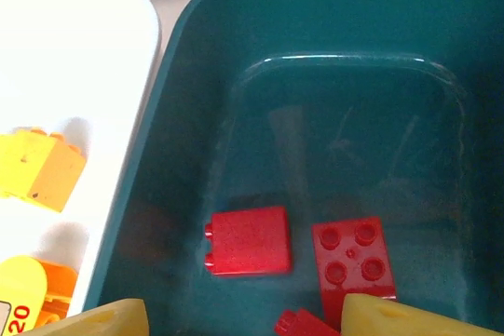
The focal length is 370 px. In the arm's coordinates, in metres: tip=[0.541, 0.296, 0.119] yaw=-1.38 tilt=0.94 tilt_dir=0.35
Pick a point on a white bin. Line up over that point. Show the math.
White bin: at (76, 65)
Going straight down, the gripper lands at: (269, 329)
Error right in the picture ≈ -0.134 m
Error up in the picture ≈ 0.185 m
Picture right, in the arm's axes = (cos(yaw), sin(yaw)) = (cos(-1.38), sin(-1.38)) = (0.190, -0.982)
Picture up, in the arm's axes = (-sin(yaw), cos(yaw)) = (0.982, 0.190)
Move = error right × picture right + error up × picture up = -0.134 × (0.190, -0.982) + 0.185 × (0.982, 0.190) = (0.156, 0.167) m
Goal = tip + move = (0.541, 0.296) + (0.156, 0.167) = (0.697, 0.463) m
Distance to move = √(0.156² + 0.167²) = 0.229 m
Lined up to begin with (within 0.02 m)? 0.229 ≥ 0.02, so no
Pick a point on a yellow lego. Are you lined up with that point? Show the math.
Yellow lego: at (25, 168)
Going straight down, the gripper lands at: (269, 329)
Error right in the picture ≈ -0.139 m
Error up in the picture ≈ 0.092 m
Picture right, in the arm's axes = (cos(yaw), sin(yaw)) = (cos(-1.38), sin(-1.38)) = (0.190, -0.982)
Picture up, in the arm's axes = (-sin(yaw), cos(yaw)) = (0.982, 0.190)
Move = error right × picture right + error up × picture up = -0.139 × (0.190, -0.982) + 0.092 × (0.982, 0.190) = (0.064, 0.154) m
Goal = tip + move = (0.541, 0.296) + (0.064, 0.154) = (0.605, 0.450) m
Distance to move = √(0.064² + 0.154²) = 0.167 m
Lined up (within 0.02 m)? 0.167 ≥ 0.02, so no
